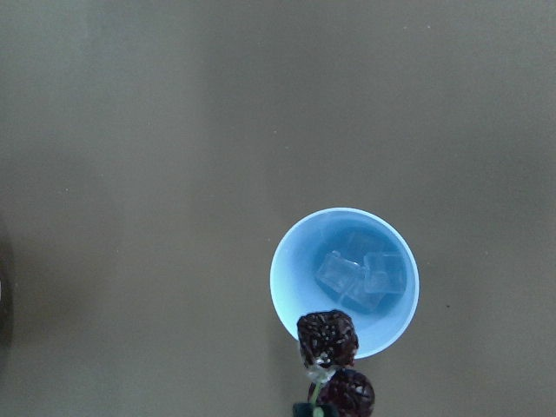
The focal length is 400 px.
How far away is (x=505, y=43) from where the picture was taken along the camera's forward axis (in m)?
0.260

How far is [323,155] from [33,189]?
28.7 centimetres

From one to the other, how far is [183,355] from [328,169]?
7.44 inches

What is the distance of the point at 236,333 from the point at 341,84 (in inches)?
8.03

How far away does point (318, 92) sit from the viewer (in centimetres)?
30.0

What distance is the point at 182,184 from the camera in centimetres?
33.4

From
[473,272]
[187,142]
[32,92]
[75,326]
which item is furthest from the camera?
[32,92]

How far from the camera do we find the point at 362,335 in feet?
0.754

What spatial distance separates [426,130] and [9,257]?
39.8 cm

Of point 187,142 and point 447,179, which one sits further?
point 187,142

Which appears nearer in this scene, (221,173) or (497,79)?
(497,79)

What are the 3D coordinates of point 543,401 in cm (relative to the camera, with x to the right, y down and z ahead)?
(16.1, 11.9, 24.3)

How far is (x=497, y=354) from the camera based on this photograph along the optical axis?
25.2cm

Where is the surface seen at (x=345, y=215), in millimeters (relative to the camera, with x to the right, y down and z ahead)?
(36, 4, 216)

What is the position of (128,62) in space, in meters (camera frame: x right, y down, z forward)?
(-0.135, -0.130, 0.359)

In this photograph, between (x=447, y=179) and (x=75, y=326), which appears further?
(x=75, y=326)

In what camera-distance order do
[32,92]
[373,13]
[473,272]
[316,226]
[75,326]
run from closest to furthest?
[316,226] → [473,272] → [373,13] → [75,326] → [32,92]

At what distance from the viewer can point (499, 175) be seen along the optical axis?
25.7 cm

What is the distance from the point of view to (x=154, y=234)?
0.341 m

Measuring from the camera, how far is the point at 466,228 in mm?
262

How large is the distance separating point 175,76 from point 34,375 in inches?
12.11

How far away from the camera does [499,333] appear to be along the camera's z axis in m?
0.252

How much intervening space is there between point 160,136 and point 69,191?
10.9 centimetres
